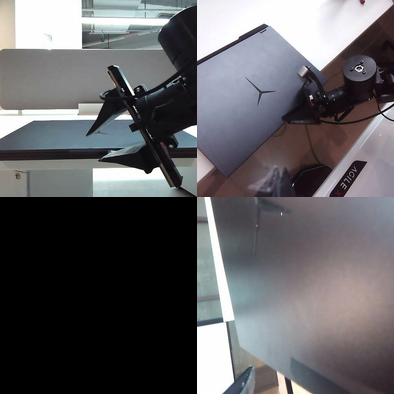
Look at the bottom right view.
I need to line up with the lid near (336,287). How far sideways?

1.9 centimetres right.

